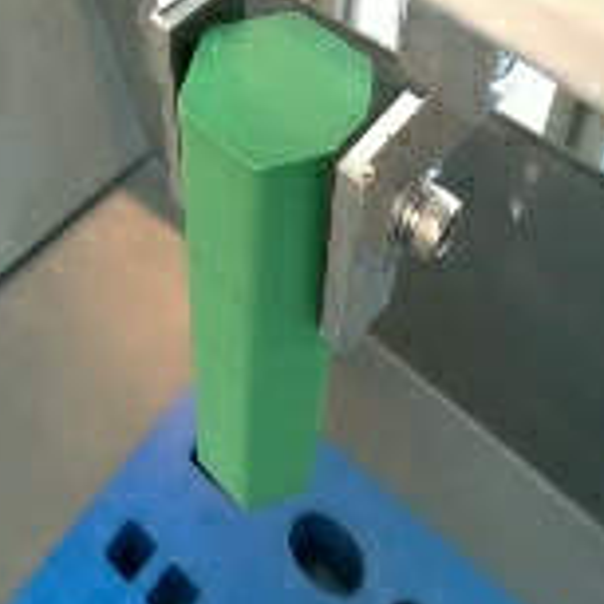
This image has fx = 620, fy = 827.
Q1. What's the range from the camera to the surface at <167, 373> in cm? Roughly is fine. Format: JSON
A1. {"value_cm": 45}

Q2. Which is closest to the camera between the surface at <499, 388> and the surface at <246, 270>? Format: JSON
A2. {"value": "surface at <246, 270>"}

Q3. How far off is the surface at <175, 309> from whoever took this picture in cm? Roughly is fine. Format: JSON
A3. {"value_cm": 49}

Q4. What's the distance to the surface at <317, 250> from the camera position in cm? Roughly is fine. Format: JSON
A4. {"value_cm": 13}

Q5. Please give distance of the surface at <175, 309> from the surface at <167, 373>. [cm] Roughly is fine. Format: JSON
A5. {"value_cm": 5}

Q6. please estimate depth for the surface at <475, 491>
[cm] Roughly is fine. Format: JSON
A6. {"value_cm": 42}

